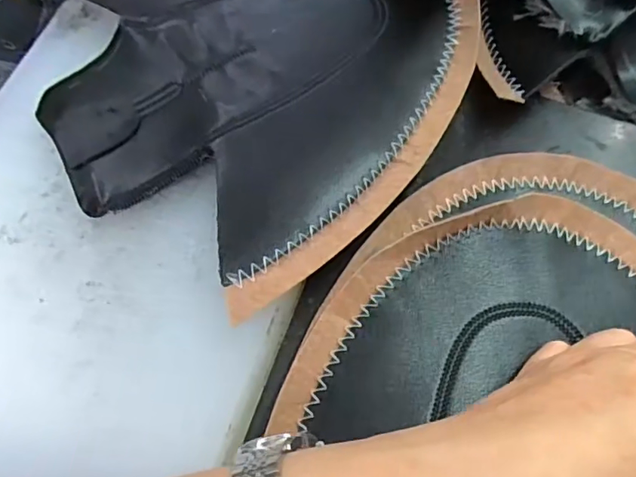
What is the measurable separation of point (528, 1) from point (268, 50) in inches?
5.78

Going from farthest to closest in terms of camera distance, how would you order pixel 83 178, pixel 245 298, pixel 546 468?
pixel 83 178 → pixel 245 298 → pixel 546 468

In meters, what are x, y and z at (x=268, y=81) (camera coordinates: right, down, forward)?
(-0.024, -0.078, 0.265)

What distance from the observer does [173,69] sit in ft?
0.90

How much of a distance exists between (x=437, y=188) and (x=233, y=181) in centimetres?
9.8

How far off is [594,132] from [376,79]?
124 mm

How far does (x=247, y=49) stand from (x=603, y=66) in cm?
19.9

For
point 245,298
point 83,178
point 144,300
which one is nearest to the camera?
point 245,298

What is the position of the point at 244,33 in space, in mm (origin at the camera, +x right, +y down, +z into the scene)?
(-38, -106, 278)

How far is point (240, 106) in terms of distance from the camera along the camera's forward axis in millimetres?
254

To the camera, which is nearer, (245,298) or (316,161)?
(245,298)

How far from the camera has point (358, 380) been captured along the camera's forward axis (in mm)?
209

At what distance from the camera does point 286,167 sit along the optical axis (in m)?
0.27

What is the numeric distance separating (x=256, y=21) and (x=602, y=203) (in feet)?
0.66

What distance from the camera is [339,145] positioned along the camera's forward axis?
0.964 ft

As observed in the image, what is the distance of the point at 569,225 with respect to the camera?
8.81 inches

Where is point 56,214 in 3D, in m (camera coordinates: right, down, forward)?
(-0.127, -0.011, 0.258)

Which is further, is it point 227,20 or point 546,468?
point 227,20

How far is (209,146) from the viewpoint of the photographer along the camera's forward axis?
0.787 ft

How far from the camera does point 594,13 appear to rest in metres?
0.27

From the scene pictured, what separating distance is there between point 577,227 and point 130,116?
8.63 inches

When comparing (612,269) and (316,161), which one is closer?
(612,269)

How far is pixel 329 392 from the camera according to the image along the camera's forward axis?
206mm
